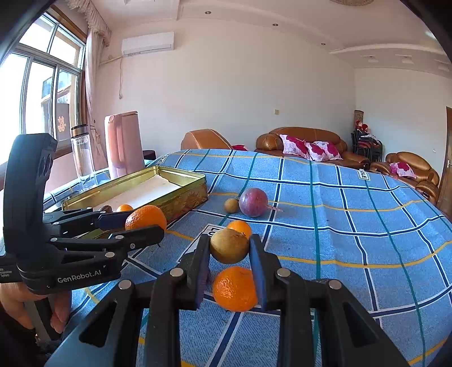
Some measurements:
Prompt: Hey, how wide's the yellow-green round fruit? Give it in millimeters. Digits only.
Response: 26

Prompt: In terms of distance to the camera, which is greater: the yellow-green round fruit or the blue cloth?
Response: blue cloth

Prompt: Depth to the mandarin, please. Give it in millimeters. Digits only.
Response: 130

